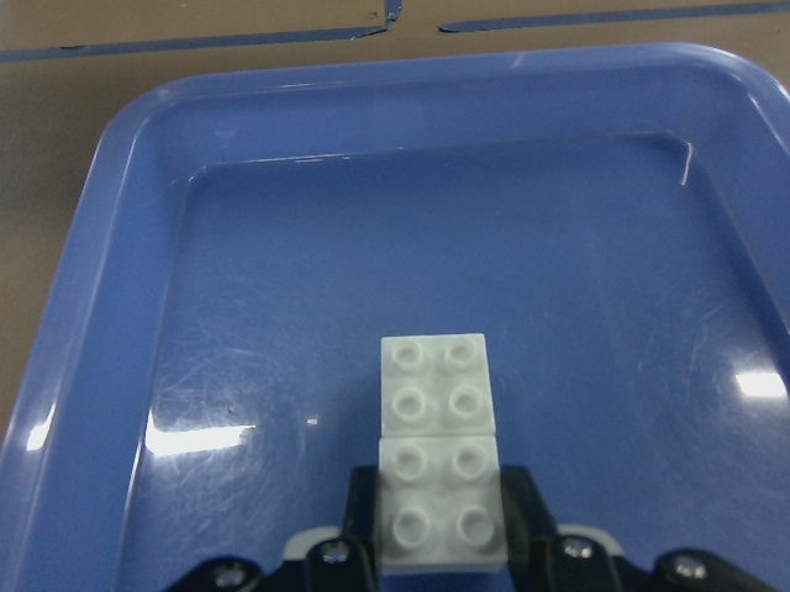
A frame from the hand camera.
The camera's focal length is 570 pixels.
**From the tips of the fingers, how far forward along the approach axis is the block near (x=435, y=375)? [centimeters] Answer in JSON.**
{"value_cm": 1.4}

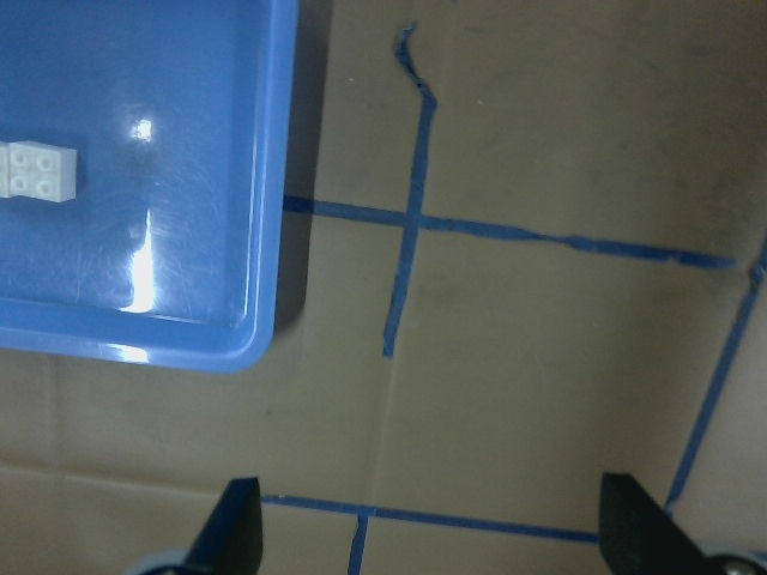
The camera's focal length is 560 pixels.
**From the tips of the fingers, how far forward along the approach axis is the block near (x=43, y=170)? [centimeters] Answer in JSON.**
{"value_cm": 19.9}

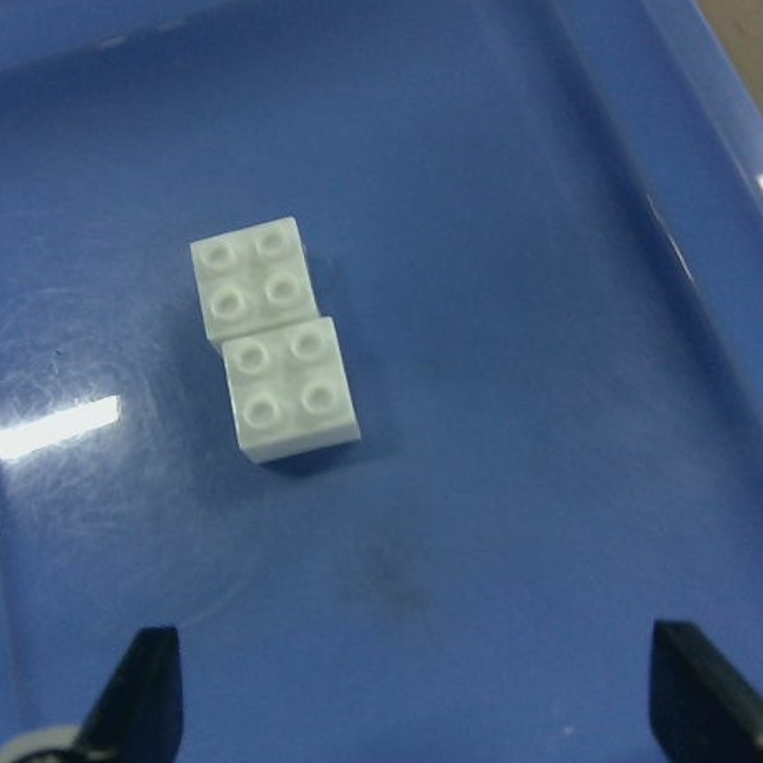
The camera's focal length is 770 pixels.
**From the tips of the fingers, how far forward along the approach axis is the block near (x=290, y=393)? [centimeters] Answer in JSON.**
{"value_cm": 5.4}

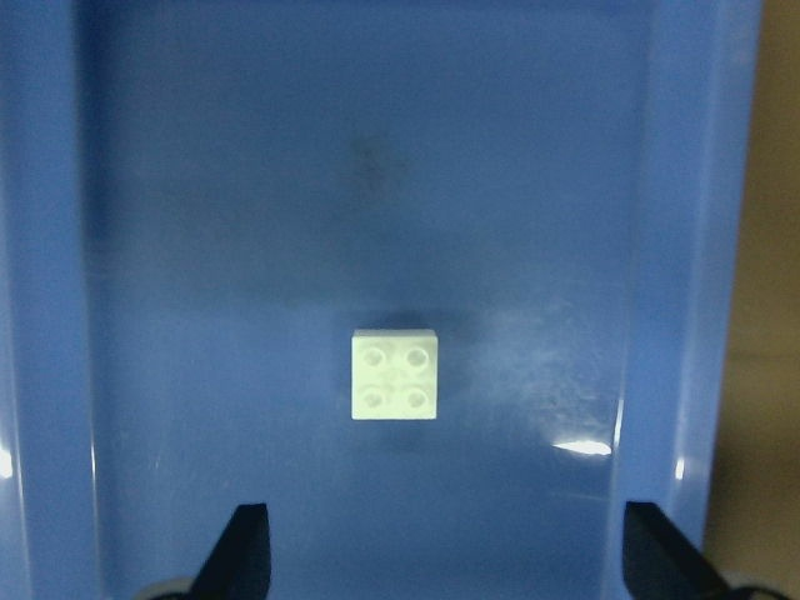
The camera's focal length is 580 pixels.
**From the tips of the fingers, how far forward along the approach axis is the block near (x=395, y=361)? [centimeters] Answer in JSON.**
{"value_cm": 7.5}

